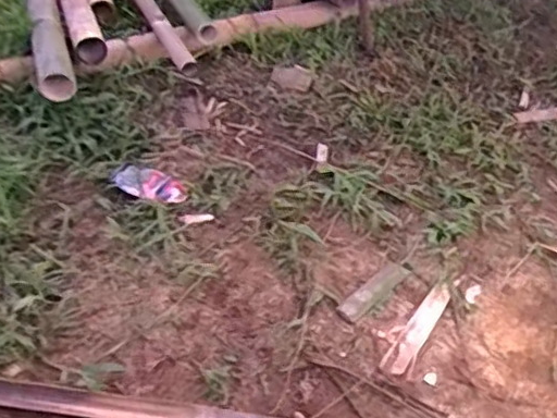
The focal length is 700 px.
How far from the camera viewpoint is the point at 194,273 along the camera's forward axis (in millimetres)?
1115

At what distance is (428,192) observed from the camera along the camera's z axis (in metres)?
1.278

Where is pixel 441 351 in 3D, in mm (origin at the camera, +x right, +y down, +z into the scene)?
(236, 207, 1004)

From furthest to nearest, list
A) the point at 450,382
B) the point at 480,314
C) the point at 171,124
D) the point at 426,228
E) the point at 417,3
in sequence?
1. the point at 417,3
2. the point at 171,124
3. the point at 426,228
4. the point at 480,314
5. the point at 450,382

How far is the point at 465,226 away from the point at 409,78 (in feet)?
1.734

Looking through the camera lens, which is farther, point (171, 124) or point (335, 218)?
point (171, 124)

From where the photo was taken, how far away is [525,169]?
1.345 meters

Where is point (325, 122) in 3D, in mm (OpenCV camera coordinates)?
(100, -181, 1473)

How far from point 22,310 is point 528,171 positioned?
92.1 centimetres

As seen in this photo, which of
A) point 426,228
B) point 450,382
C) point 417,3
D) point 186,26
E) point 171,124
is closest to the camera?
point 450,382

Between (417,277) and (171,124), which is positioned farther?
(171,124)

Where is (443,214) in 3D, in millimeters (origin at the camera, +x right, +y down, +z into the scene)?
(292, 11, 1226)

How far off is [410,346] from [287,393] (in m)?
0.195

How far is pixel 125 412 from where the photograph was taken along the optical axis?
924 millimetres

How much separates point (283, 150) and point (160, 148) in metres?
0.230

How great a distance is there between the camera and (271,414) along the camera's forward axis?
3.007ft

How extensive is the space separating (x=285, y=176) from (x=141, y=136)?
29.0 cm

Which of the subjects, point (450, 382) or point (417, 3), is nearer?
point (450, 382)

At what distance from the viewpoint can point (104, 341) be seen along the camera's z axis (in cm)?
102.0

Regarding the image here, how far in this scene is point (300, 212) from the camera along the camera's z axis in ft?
4.001

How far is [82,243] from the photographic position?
1.166 metres

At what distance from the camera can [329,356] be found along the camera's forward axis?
0.985 m

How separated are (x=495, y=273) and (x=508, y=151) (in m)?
0.352
